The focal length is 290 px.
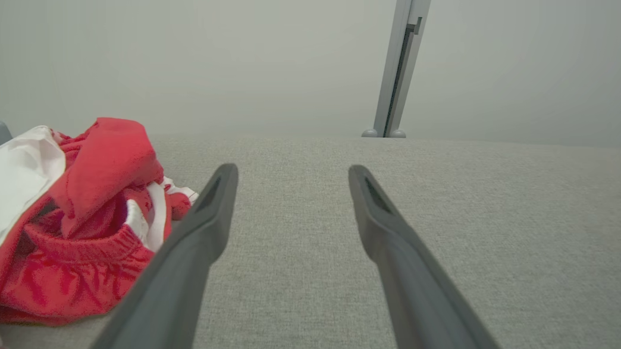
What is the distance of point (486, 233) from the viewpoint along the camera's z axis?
269 millimetres

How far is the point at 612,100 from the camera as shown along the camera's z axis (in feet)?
2.230

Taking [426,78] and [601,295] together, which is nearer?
[601,295]

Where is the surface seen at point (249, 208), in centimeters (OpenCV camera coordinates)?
(-6.0, 3.3, 28.6)

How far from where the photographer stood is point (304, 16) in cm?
57.2

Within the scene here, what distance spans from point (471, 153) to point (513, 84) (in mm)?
394

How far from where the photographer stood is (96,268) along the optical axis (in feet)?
0.600

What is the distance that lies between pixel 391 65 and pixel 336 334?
0.585 m

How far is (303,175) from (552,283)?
0.782 feet

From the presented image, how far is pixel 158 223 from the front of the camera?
219mm

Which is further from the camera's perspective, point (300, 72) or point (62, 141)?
point (300, 72)

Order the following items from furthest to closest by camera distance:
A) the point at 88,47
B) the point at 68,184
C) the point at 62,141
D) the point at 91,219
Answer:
the point at 88,47 > the point at 62,141 > the point at 91,219 > the point at 68,184

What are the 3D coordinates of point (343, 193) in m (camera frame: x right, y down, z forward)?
(0.034, 0.020, 0.310)

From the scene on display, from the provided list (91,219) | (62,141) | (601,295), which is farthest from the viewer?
(62,141)

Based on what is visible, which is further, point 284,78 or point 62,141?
point 284,78

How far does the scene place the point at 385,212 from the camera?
0.084 meters

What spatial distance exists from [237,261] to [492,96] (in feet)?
2.306

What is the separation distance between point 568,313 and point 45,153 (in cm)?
41.3

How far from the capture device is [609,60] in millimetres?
623

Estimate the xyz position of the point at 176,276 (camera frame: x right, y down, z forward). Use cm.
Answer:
(-3.1, 2.4, 6.8)

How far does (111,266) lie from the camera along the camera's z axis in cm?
18.3

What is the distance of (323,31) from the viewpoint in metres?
0.590

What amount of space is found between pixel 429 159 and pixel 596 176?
207mm
